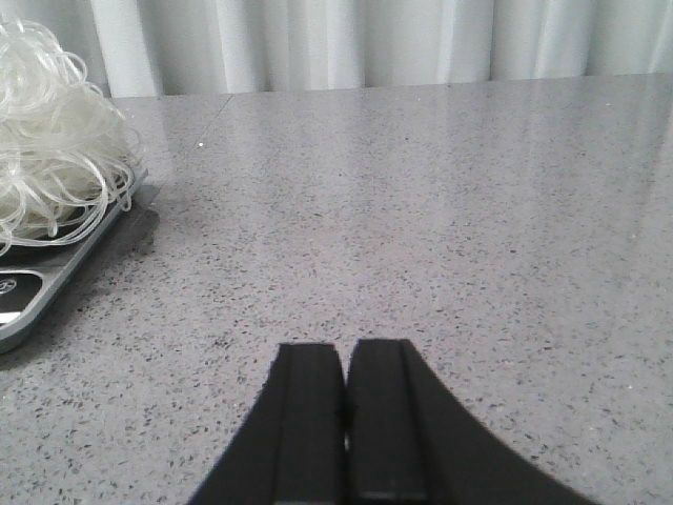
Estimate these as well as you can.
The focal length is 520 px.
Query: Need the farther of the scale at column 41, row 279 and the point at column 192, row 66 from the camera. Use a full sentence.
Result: For the scale at column 41, row 279 versus the point at column 192, row 66, the deeper object is the point at column 192, row 66.
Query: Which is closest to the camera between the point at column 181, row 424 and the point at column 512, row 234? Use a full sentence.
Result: In the depth comparison of the point at column 181, row 424 and the point at column 512, row 234, the closer one is the point at column 181, row 424.
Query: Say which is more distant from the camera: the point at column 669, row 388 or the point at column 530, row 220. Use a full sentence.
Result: Between the point at column 669, row 388 and the point at column 530, row 220, the more distant from the lens is the point at column 530, row 220.
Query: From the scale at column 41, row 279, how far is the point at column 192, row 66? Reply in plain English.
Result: Straight-line distance, the scale at column 41, row 279 to the point at column 192, row 66: 512 mm.
